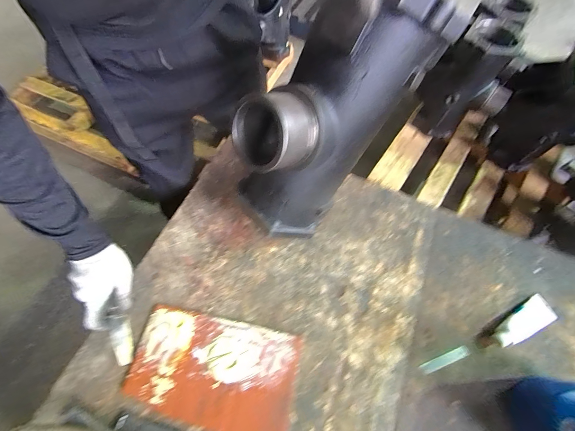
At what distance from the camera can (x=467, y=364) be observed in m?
0.501

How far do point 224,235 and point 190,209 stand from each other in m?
0.104

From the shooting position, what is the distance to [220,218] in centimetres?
62.2

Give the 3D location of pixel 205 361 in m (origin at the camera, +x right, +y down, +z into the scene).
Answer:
(-0.151, 0.270, 0.489)

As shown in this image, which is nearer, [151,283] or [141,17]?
[141,17]

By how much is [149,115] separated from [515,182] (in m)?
1.397

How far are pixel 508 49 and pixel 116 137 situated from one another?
124.5cm

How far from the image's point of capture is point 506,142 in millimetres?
1116

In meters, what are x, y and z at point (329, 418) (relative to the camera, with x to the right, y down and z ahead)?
(0.073, 0.356, 0.464)

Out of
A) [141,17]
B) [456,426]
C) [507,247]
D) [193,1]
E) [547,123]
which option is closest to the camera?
[141,17]

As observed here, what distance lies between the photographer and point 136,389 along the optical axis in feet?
1.540

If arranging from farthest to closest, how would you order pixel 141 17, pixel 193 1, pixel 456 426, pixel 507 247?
pixel 507 247
pixel 456 426
pixel 193 1
pixel 141 17

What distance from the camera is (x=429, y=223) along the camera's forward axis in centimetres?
62.5

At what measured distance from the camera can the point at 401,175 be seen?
3.832 ft

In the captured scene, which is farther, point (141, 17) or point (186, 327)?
point (186, 327)

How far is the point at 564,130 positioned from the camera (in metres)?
0.945

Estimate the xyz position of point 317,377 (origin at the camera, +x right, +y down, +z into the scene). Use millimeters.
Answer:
(57, 302, 493)

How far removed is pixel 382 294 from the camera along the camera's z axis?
555mm

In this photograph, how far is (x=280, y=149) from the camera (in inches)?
12.73

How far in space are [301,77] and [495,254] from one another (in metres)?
0.567

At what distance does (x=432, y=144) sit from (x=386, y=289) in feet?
3.251

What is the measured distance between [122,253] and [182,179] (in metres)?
0.303

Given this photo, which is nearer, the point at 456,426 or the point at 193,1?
the point at 193,1
